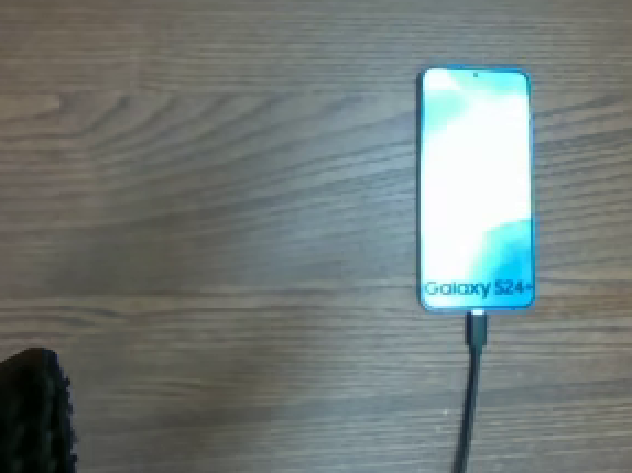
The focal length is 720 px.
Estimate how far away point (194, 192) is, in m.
0.446
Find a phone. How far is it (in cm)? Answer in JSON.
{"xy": [478, 122], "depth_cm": 47.7}
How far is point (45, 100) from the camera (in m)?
0.440
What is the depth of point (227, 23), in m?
0.468
